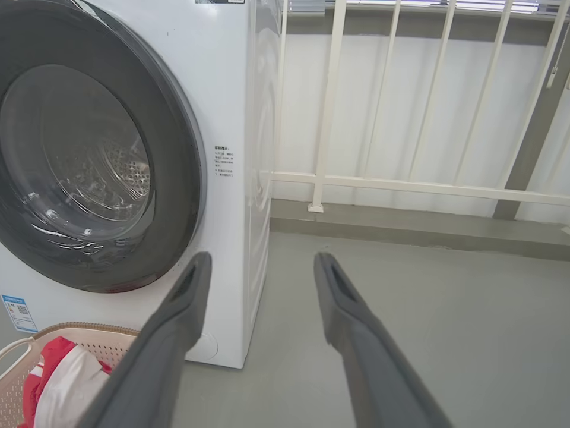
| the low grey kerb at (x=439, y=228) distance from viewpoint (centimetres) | 131.6 |
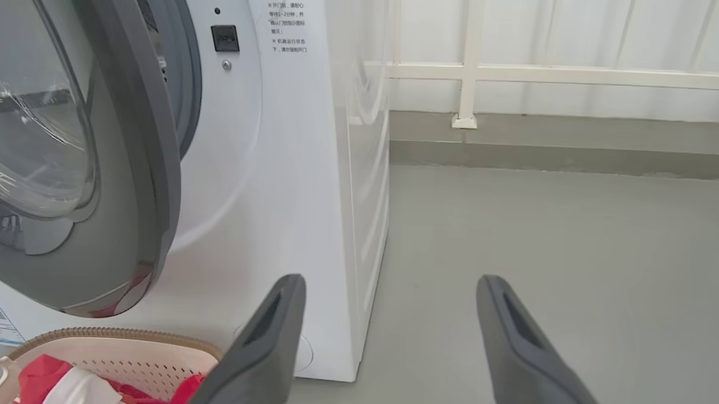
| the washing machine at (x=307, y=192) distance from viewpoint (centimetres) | 43.2 |
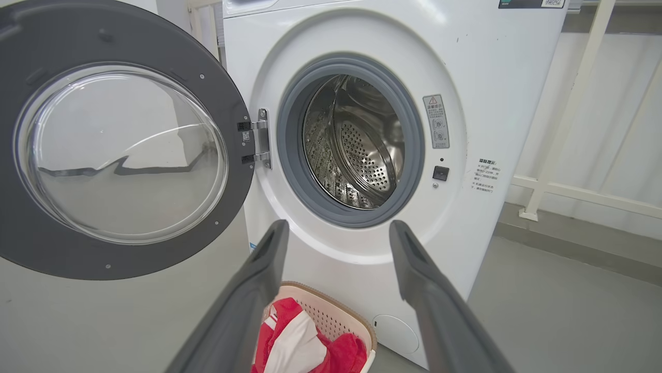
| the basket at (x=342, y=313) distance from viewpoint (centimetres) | 55.5 |
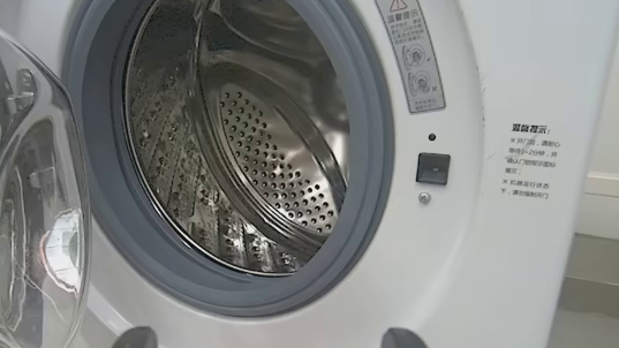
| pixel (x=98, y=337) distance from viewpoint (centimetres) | 58.5 |
